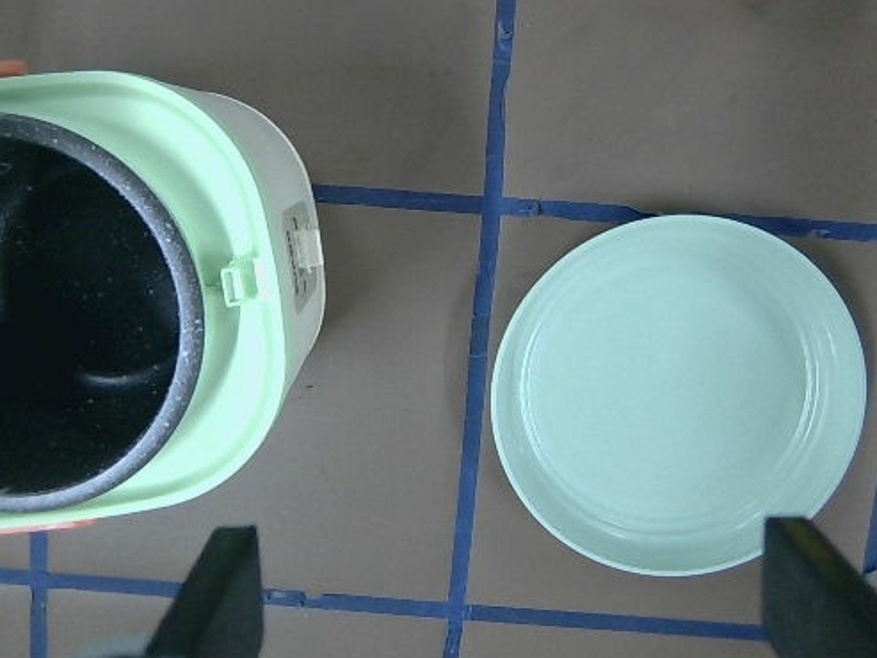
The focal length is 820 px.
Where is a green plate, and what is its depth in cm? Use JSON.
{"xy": [680, 386], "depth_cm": 45.8}
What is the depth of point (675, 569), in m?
0.461
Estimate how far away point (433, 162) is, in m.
0.450
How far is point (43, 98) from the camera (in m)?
0.288
